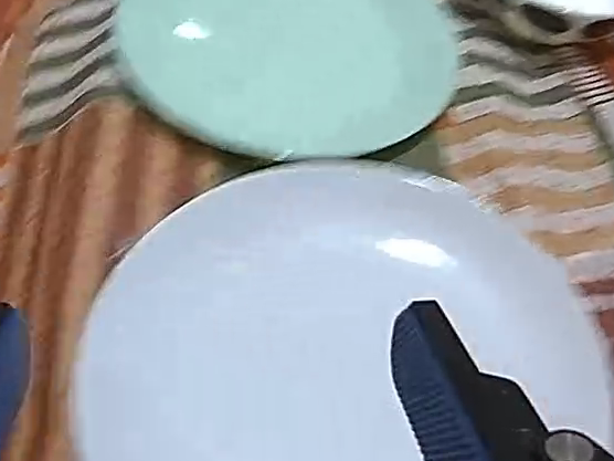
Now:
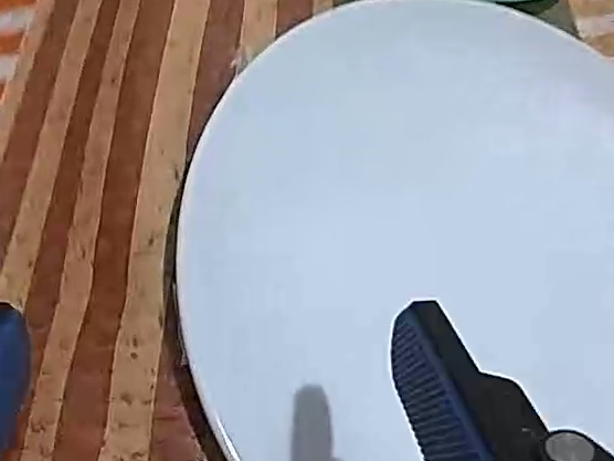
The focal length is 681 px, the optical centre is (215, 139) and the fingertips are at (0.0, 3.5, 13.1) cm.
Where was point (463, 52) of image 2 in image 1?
[313, 212]
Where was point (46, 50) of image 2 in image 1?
[5, 243]
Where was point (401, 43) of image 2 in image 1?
[257, 215]
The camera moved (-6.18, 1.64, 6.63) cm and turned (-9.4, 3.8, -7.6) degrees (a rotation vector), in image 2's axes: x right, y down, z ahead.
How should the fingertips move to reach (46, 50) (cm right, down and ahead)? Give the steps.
In image 1: (5, 243)
Lens distortion: too large to triangulate
Estimated depth: about 24.3 cm
Right of the camera: about -6.2 cm
Down from the camera: about -3.3 cm
From the fingertips = (right, down, depth) - fingertips = (-6.2, -3.3, 24.3) - (0.0, 3.5, 13.1) = (-6.2, -6.8, 11.2) cm
Would the fingertips close on that exact spot? no
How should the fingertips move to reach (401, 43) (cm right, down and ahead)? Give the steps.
In image 1: (257, 215)
Lens distortion: small
Corrected for the turn = (257, 215) rotated by (9.4, -3.8, 7.6) degrees = (209, 105)
Shift in x = 209 - 401 = -192 px
Pixels from centre = 209 - 215 = -6 px
Depth = (focal length * move right - pixels from centre * move ahead) / shift = (681 * (-6.18) - (-6) * 6.63) / (-192) = (-4208.58 - (-39.78)) / (-192) = -4168.8 / (-192) = 21.7 cm
Right of the camera: about 6.1 cm
Down from the camera: about -3.2 cm
From the fingertips = (right, down, depth) - fingertips = (6.1, -3.2, 21.7) - (0.0, 3.5, 13.1) = (6.1, -6.7, 8.6) cm
Would the fingertips close on that exact spot? no
